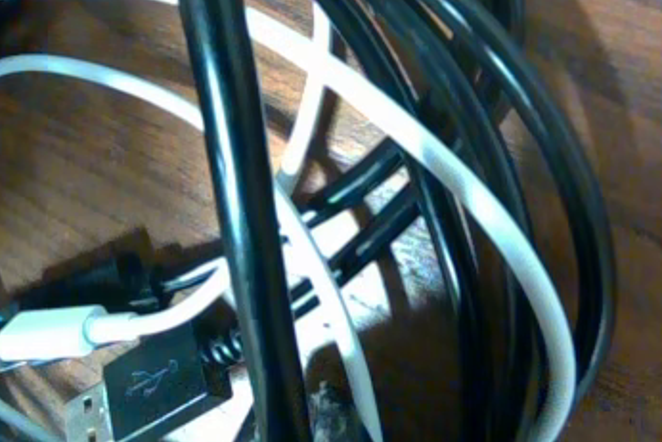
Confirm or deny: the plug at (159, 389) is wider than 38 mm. No
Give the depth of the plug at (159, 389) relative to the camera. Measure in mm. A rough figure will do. About 105 mm
